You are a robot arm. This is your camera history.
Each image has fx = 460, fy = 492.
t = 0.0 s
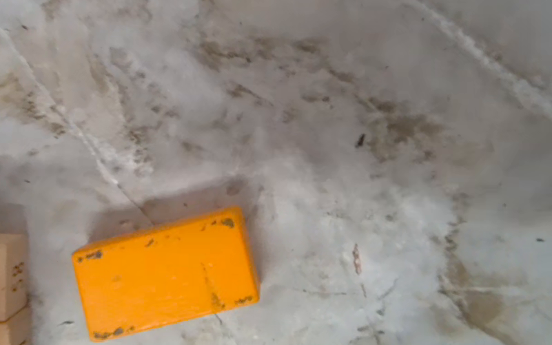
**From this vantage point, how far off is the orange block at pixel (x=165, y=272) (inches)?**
6.0 inches.

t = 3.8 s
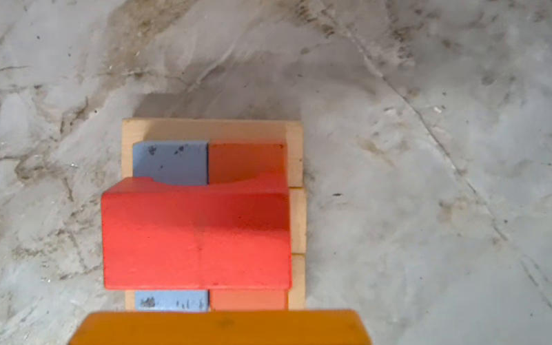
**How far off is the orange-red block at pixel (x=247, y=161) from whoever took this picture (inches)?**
6.8 inches.

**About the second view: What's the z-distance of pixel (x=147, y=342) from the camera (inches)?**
3.5 inches.

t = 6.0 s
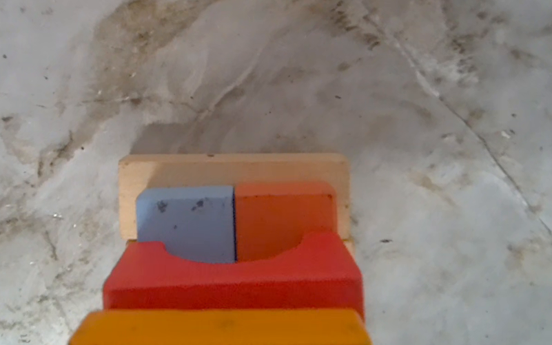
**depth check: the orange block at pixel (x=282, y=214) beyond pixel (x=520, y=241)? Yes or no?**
No.

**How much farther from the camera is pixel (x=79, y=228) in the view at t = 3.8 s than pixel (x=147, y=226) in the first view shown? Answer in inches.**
1.6 inches.

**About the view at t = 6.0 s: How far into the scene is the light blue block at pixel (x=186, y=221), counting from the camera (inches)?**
5.3 inches.

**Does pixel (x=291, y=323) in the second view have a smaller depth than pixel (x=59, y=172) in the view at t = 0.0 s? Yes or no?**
Yes.

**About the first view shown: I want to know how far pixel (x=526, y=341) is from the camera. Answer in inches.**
6.7 inches.

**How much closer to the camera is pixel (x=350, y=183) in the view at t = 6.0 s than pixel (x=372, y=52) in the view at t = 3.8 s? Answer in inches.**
1.1 inches.

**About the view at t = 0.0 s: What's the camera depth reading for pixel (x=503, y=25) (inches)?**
6.3 inches.

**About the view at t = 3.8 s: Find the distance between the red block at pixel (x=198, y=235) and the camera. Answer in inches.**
5.6 inches.

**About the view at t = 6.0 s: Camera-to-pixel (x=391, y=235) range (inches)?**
6.8 inches.

